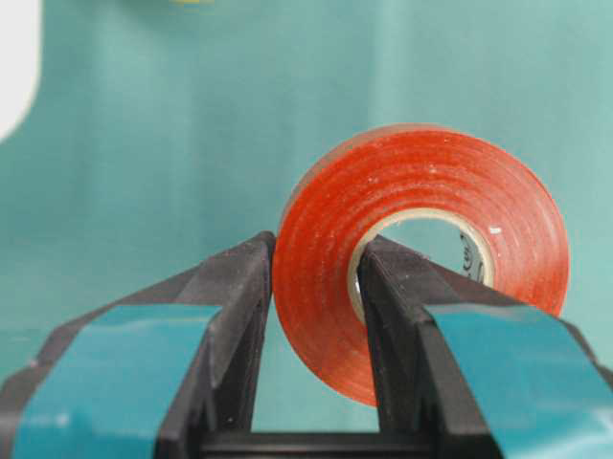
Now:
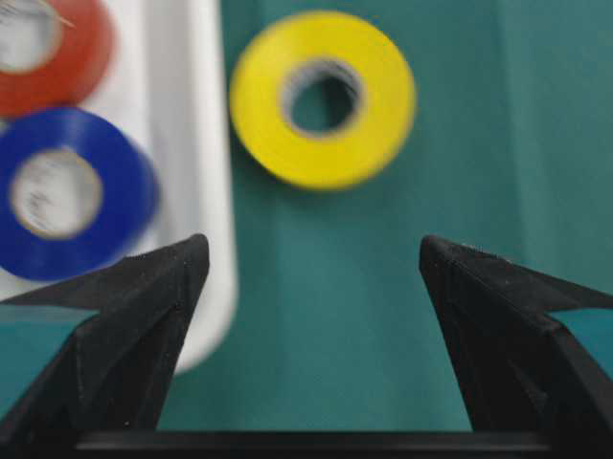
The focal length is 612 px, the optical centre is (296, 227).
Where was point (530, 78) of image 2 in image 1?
out of view
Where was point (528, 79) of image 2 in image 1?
out of view
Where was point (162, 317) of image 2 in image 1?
on the gripper
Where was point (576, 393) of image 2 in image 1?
on the gripper
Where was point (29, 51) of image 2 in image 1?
out of view
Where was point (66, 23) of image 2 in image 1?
out of view
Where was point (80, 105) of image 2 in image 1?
out of view
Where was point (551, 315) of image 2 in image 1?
on the gripper
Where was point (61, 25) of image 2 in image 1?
out of view
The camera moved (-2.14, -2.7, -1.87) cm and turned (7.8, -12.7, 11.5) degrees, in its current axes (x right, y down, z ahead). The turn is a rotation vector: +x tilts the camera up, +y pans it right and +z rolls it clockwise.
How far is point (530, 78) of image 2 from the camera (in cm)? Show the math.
Match in image 1: out of view, so can't triangulate
Estimated depth: about 26.2 cm
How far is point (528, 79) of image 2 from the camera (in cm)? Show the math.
Match in image 1: out of view, so can't triangulate
Estimated depth: about 26.2 cm
